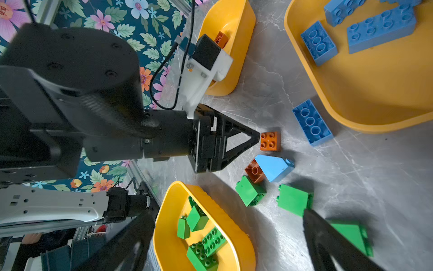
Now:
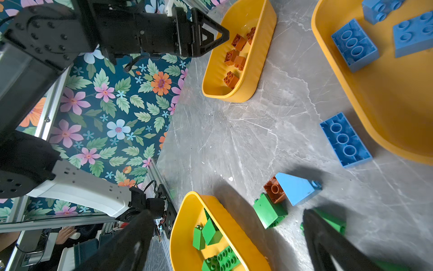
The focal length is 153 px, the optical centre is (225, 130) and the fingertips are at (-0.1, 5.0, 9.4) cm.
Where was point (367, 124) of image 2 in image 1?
[329, 107]
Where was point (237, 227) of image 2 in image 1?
[221, 211]
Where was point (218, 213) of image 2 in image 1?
[203, 199]
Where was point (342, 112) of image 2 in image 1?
[309, 99]
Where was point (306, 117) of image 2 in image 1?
[281, 106]
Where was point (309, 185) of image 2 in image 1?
[283, 162]
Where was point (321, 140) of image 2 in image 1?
[294, 125]
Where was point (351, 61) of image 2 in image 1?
[316, 56]
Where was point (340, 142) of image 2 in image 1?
[308, 124]
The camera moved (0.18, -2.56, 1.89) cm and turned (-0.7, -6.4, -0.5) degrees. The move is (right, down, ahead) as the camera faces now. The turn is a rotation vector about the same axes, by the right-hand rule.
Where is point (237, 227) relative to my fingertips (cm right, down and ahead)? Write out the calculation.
Match in image 1: (221, 211)
Lens distortion: small
With the camera's turn undone = (221, 211) rotated by (0.7, 6.4, 0.5) degrees = (237, 209)
Disparity in y = 209 - 227 = -18 px
Pixels from centre = 209 - 130 = 79 px
Depth = (focal length × move down - pixels from centre × move ahead) / disparity = (153 × (-2.56) - 79 × 1.89) / (-18) = (-391.68 - 149.31) / (-18) = -540.99 / (-18) = 30.1 cm
Right of the camera ≈ 2.2 cm
Down from the camera ≈ 18.0 cm
From the fingertips = (right, down, depth) - fingertips = (2.2, 18.0, 30.1) - (-0.1, 5.0, 9.4) = (2.3, 13.0, 20.7) cm
Between the fingers? no
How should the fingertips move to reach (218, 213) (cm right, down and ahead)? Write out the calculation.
Match in image 1: (203, 199)
Lens distortion: small
With the camera's turn undone = (203, 199) rotated by (0.7, 6.4, 0.5) degrees = (220, 196)
Disparity in y = 196 - 213 = -17 px
Pixels from centre = 196 - 130 = 66 px
Depth = (focal length × move down - pixels from centre × move ahead) / disparity = (153 × (-2.56) - 66 × 1.89) / (-17) = (-391.68 - 124.74) / (-17) = -516.42 / (-17) = 30.4 cm
Right of the camera ≈ -1.4 cm
Down from the camera ≈ 15.4 cm
From the fingertips = (right, down, depth) - fingertips = (-1.4, 15.4, 30.4) - (-0.1, 5.0, 9.4) = (-1.3, 10.4, 21.0) cm
Between the fingers? no
